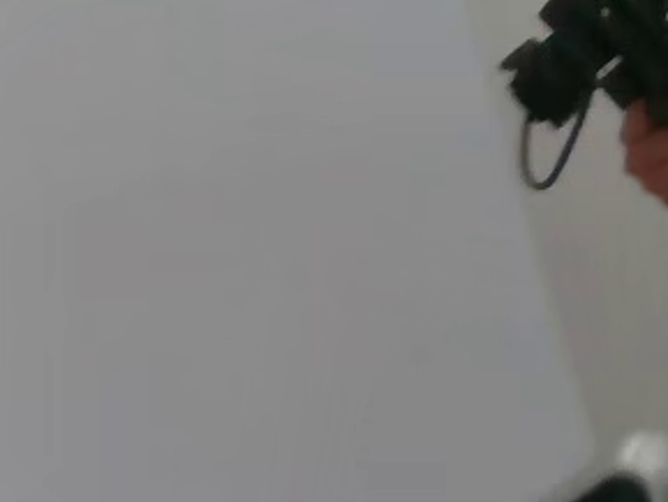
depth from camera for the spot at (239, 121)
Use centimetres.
Close to 84.6 centimetres.
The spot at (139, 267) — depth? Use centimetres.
84.3 centimetres or so.
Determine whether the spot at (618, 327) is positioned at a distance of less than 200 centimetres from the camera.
yep
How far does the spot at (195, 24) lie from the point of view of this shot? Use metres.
I'd say 0.857 metres.
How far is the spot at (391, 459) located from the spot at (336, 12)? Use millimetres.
Around 265 millimetres.
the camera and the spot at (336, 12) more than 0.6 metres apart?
yep
